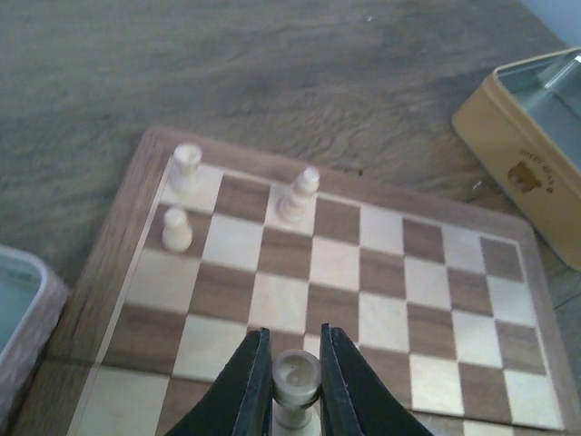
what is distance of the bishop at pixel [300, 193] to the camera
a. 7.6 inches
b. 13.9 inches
a
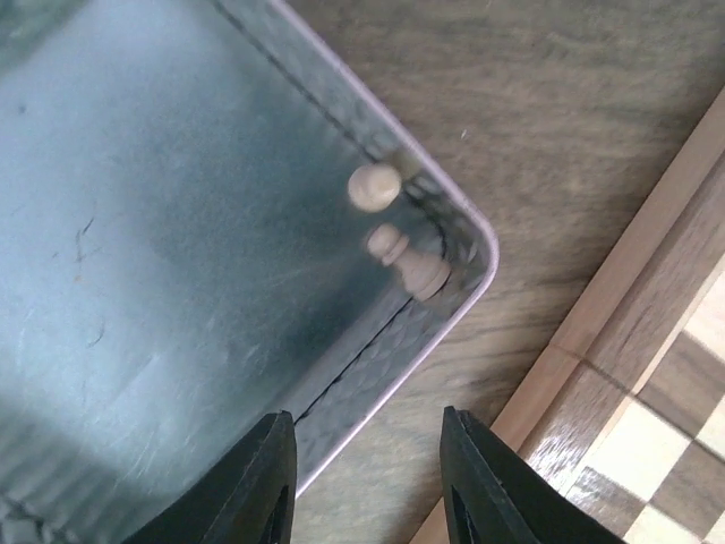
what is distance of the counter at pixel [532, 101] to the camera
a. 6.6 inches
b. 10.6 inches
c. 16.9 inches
a
